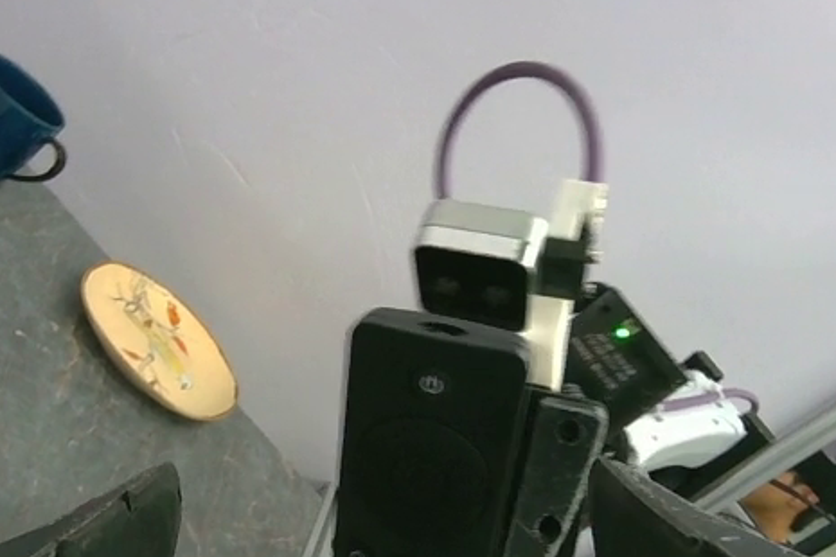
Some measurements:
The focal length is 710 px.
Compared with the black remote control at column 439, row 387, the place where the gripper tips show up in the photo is lower.
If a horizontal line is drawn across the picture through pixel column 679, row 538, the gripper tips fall above it.
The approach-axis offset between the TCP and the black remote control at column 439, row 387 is 1.1 cm.
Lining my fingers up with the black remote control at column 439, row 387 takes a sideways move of 1.2 cm to the right.
